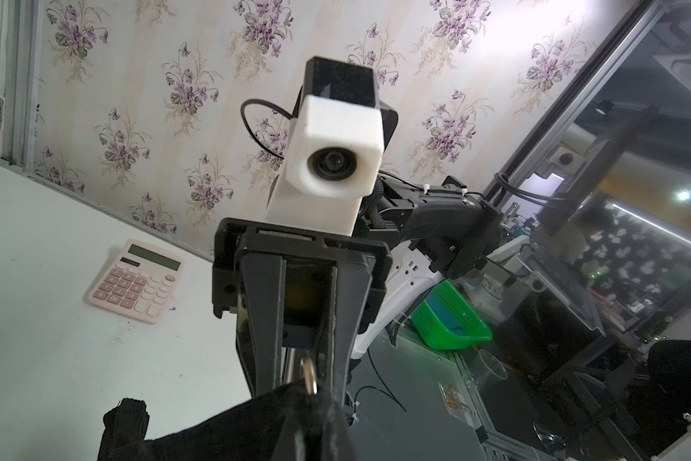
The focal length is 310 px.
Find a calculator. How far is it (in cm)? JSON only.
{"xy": [134, 291], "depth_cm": 56.1}
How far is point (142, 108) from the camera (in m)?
0.694
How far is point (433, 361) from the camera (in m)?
0.888
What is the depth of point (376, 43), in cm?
63.7
